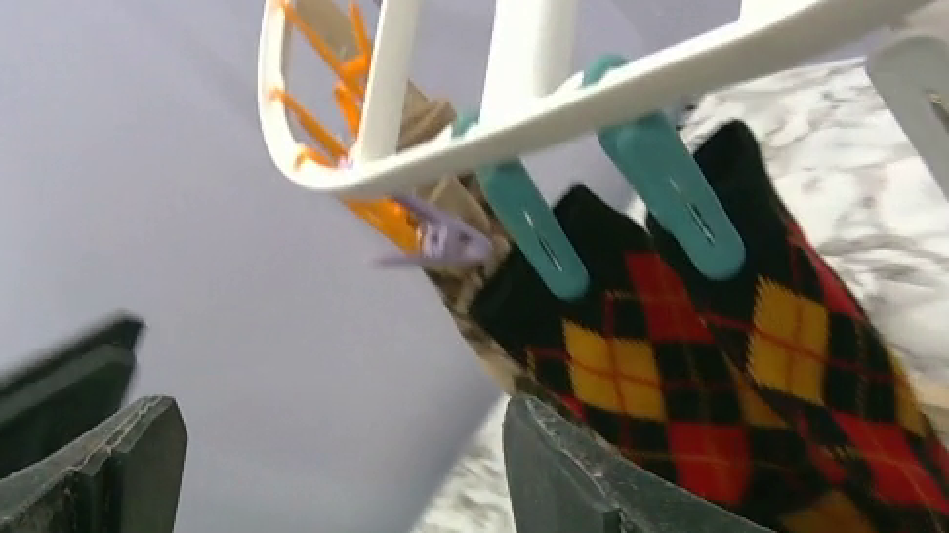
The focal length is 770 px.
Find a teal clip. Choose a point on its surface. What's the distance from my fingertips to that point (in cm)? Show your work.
Where the fingertips would meet: at (339, 418), depth ≈ 14.9 cm
Teal clip: at (647, 147), depth ≈ 20.5 cm
Ahead = object depth - fingertip depth = 20.5 - 14.9 = 5.6 cm
Right of the fingertips ≈ 8.0 cm
Down from the fingertips ≈ -6.5 cm
Distance = √(ahead² + right² + down²) = √(5.6² + 8.0² + (-6.5)²) = 11.7 cm
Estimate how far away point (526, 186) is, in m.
0.247
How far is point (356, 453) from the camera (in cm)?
77.7
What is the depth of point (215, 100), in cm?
67.0
